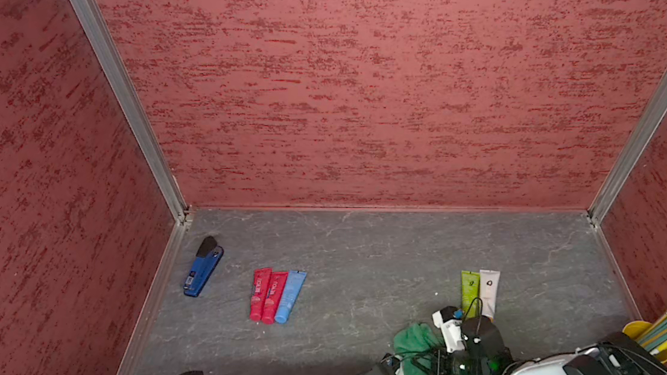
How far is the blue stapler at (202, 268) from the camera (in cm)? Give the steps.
Opposite edges: (189, 295), (215, 242)
Real span ≈ 14.8 cm
Apparent span = √((215 − 189)² + (295 − 242)²) = 59 px
Focal length ≈ 440 px
Distance from the camera = focal length × real span ÷ apparent span = 440 × 14.8 ÷ 59 = 110.4 cm
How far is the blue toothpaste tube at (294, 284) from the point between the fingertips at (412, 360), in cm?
33.8
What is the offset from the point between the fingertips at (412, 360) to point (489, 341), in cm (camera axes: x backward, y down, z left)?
18.1, -7.9, -11.8
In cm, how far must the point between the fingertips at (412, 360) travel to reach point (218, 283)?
51.1
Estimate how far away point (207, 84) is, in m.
0.97
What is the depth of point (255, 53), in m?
0.91
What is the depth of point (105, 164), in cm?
92.9
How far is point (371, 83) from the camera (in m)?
0.96
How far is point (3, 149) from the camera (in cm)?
66.7
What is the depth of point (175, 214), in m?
1.25
